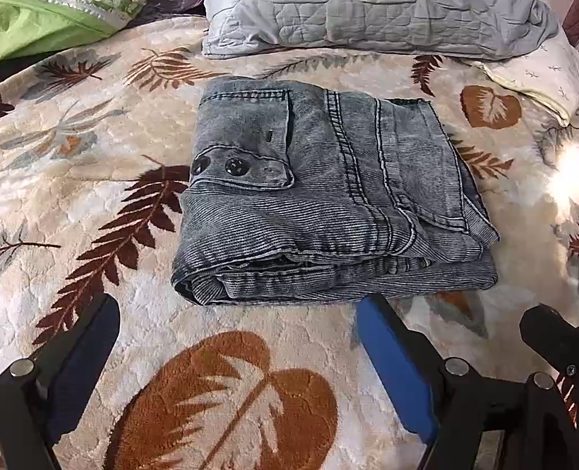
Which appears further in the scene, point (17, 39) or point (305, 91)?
point (17, 39)

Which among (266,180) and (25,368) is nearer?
(25,368)

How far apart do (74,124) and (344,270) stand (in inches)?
13.91

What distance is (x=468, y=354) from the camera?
19.3 cm

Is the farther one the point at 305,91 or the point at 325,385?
the point at 305,91

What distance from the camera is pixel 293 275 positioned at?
0.187 metres

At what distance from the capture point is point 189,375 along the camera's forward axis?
0.584 feet

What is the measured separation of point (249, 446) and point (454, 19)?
23.57 inches

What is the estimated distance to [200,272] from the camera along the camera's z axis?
0.568ft

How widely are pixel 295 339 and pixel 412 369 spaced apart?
0.405 ft

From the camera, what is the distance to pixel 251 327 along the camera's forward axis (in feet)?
0.665

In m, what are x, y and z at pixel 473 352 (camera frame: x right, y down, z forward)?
(0.123, 0.079, 0.194)

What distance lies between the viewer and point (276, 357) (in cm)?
19.1

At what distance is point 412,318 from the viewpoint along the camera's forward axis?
0.210 meters

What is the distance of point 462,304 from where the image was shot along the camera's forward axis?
0.215 metres

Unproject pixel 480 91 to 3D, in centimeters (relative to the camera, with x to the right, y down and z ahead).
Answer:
(31.2, -21.5, 44.7)

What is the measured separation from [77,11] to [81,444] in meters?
0.587

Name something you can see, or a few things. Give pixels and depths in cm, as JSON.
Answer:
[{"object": "leaf-patterned bedspread", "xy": [43, 213], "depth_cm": 23.7}, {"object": "green patterned blanket", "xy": [59, 1], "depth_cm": 36.3}, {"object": "grey-blue denim pants", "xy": [327, 190], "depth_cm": 21.4}]
